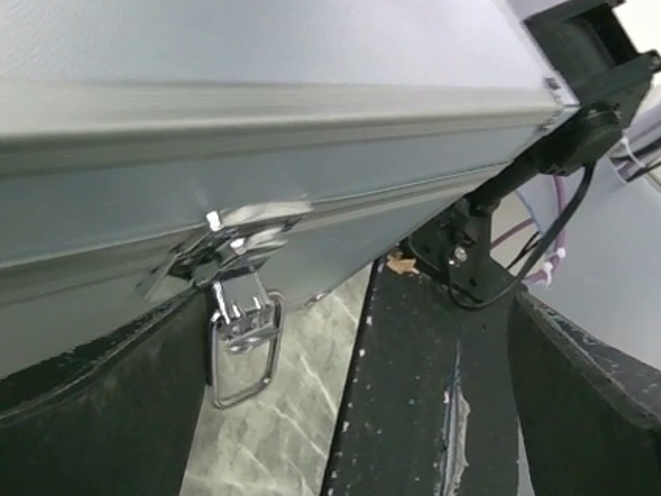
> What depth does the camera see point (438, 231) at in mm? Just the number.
391
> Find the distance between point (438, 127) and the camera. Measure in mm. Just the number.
151
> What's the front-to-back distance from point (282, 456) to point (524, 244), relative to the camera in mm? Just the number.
209
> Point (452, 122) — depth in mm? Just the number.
153
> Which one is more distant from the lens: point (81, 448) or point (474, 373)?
point (474, 373)
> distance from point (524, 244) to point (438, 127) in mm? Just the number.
341
